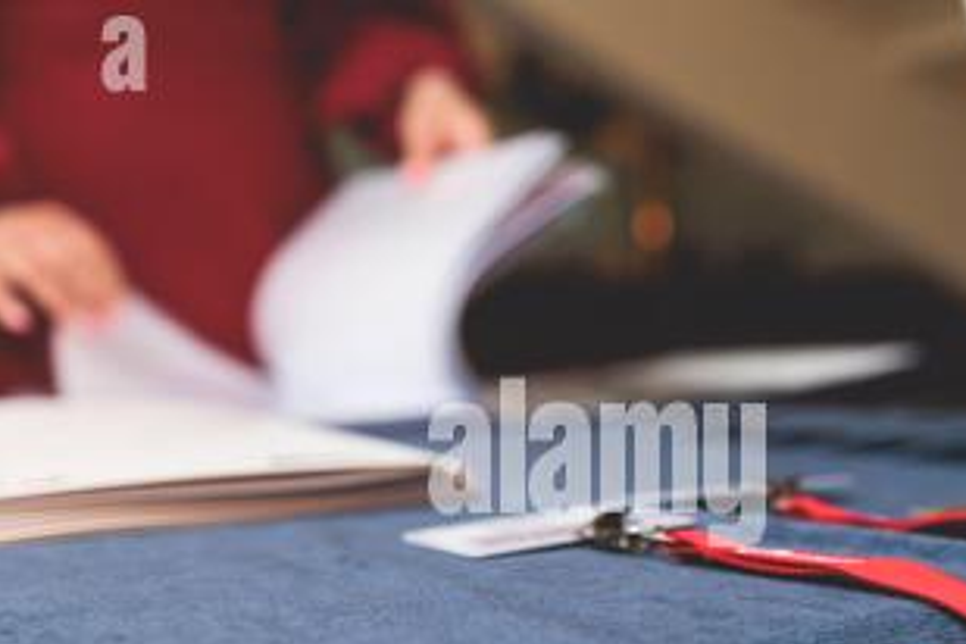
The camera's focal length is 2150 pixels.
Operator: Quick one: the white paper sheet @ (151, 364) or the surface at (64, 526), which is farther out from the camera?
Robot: the white paper sheet @ (151, 364)
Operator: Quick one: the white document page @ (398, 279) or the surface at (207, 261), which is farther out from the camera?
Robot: the surface at (207, 261)
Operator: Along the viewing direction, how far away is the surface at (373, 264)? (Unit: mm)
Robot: 1124 mm
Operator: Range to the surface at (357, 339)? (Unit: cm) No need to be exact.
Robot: 114 cm
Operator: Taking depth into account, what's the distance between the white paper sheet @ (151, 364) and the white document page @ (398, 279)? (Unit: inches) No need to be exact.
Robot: 8 in
